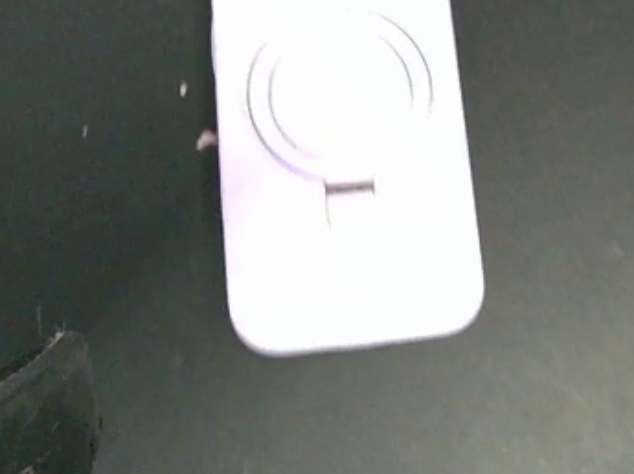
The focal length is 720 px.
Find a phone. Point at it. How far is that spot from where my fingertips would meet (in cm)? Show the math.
Where the fingertips would meet: at (427, 384), depth ≈ 9.6 cm
Phone: at (353, 250), depth ≈ 21.5 cm
Forward = object depth − fingertip depth = 21.5 − 9.6 = 11.9 cm
Right of the fingertips ≈ -2.1 cm
Down from the fingertips ≈ 0.1 cm
Total distance = √(forward² + right² + down²) = √(11.9² + (-2.1)² + 0.1²) = 12.1 cm
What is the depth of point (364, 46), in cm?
22.6
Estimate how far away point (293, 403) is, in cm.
21.3
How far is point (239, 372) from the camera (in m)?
0.213
